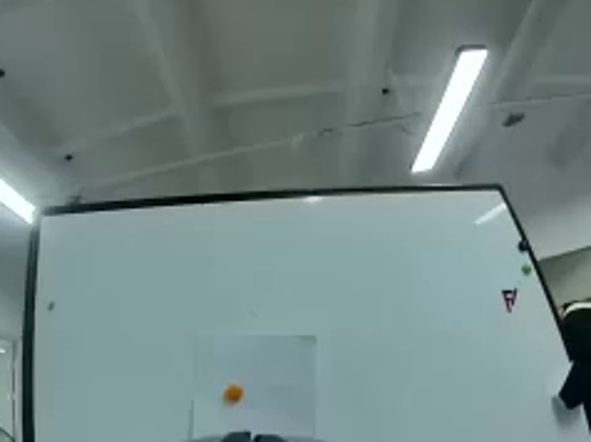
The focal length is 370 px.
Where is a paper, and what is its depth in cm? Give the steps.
Position in the image: (249, 381)
Opposite edges: (194, 386), (314, 386)
Span in pixels = 314 - 194 = 120 px
True span ≈ 21.7 cm
Distance = focal length · true span / span in pixels = 370 · 21.7 / 120 = 66.9 cm
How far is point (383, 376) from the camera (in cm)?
69.0
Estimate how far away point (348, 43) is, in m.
2.959
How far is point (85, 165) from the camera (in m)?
3.792
